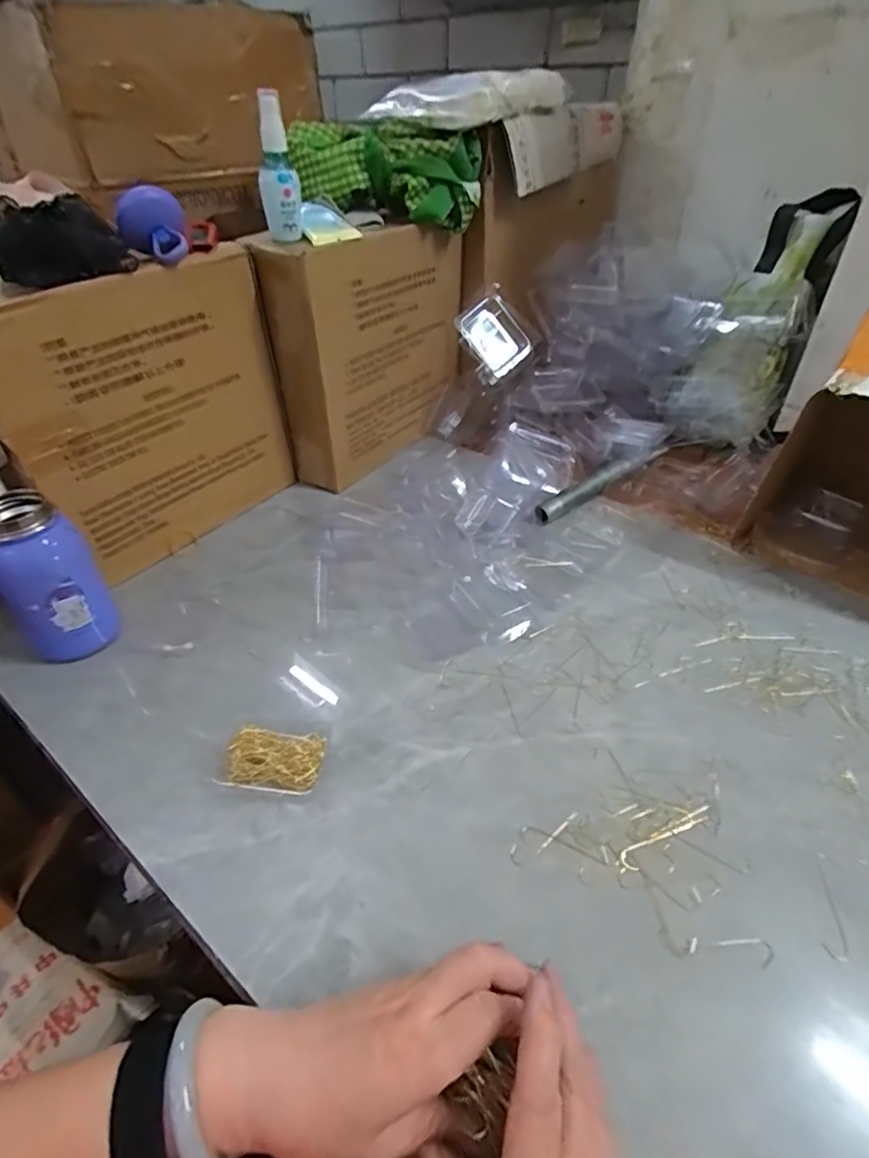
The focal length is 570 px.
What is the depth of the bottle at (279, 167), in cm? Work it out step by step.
Edges: (265, 87), (287, 243)
Physical size: about 15.9 cm
Size in pixels = sqrt((287 - 265)^2 + (243 - 87)^2) = 158 px
Distance from the camera = focal length * physical size / size in pixels = 570 * 15.9 / 158 = 57.4 cm
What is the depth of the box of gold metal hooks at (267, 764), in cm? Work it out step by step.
Edges: (224, 753), (321, 767)
Physical size: about 7.2 cm
Size in pixels = sqrt((321 - 224)^2 + (767 - 753)^2) = 98 px
Distance from the camera = focal length * physical size / size in pixels = 570 * 7.2 / 98 = 41.9 cm
